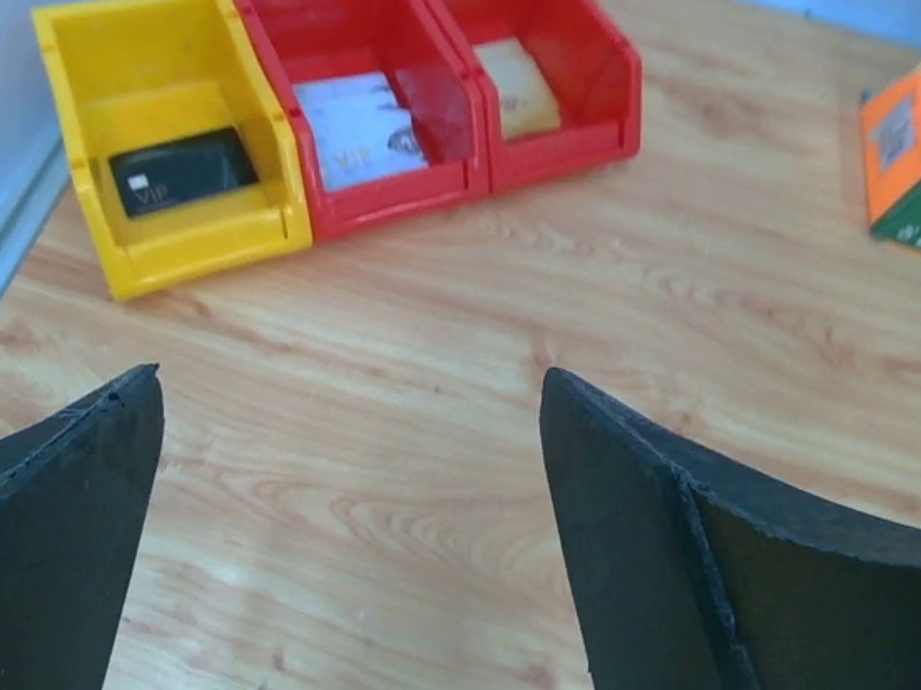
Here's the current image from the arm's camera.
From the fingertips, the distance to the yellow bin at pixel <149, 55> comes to 39.9 cm.
